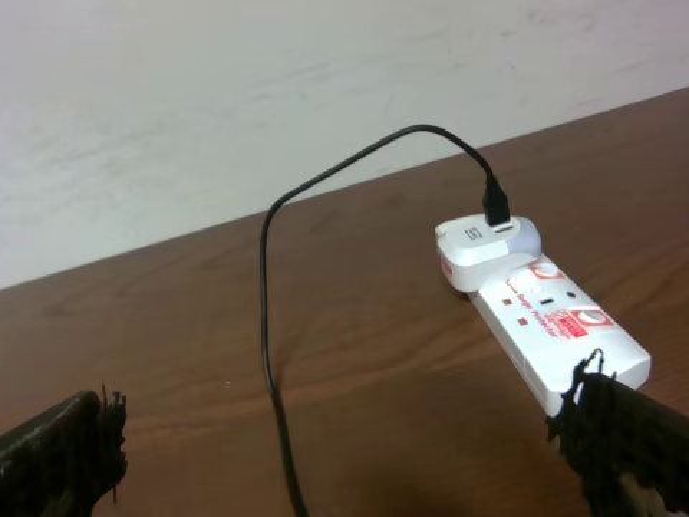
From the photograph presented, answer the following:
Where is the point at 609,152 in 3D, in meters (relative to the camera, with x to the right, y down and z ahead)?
(0.298, -0.119, 0.531)

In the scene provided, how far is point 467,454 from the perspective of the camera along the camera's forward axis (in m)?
0.268

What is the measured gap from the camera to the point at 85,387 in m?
0.403

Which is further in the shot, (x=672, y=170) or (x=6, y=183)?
(x=6, y=183)

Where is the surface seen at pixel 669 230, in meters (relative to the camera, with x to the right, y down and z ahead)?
(0.271, -0.023, 0.394)

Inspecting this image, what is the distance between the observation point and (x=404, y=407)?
306 millimetres

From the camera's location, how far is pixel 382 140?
0.585 metres

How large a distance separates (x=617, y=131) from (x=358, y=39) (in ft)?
1.091

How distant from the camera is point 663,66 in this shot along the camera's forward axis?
24.12 inches

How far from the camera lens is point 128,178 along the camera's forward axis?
0.581 metres

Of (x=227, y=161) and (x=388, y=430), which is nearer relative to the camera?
(x=388, y=430)

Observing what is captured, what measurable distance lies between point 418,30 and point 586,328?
0.406 m

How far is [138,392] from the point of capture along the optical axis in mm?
378

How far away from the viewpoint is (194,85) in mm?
539

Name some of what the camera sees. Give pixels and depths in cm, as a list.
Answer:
- socket [563, 323]: 30.1 cm
- charger [485, 246]: 33.8 cm

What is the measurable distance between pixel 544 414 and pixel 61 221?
1.968 ft

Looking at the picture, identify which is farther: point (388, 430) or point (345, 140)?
point (345, 140)

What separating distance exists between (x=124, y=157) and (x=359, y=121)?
0.297 metres
